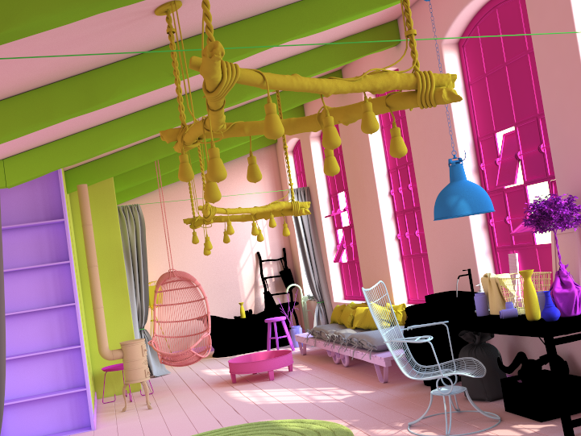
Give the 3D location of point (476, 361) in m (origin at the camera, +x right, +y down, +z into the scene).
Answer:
(1.71, 1.31, 6.54)

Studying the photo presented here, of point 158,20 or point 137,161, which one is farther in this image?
point 137,161

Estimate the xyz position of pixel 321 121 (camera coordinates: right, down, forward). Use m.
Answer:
(0.19, -0.60, 4.44)

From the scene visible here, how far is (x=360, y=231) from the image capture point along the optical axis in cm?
1039

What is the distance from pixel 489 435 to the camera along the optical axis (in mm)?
5430

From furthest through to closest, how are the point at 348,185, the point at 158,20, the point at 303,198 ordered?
the point at 303,198
the point at 348,185
the point at 158,20

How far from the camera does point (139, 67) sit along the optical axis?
5.49 meters

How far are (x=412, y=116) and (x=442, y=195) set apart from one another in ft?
7.94

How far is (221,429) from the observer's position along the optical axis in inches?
265

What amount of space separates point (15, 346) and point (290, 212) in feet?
12.3

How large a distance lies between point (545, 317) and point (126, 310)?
6.50 meters

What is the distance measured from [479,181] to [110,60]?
157 inches

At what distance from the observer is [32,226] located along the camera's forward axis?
8.07 m

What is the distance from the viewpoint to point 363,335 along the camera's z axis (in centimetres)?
872

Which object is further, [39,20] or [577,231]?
[577,231]

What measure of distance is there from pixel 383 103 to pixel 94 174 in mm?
6005

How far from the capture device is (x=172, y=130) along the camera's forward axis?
4.69 meters

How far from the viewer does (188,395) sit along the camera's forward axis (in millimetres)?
9187

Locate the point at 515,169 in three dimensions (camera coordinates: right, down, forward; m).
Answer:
(2.12, -0.45, 6.70)

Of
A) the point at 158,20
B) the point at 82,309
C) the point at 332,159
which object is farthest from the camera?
the point at 82,309

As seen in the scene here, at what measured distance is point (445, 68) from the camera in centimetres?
743

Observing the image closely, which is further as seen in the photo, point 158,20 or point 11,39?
point 158,20

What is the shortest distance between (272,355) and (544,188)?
6.16 m
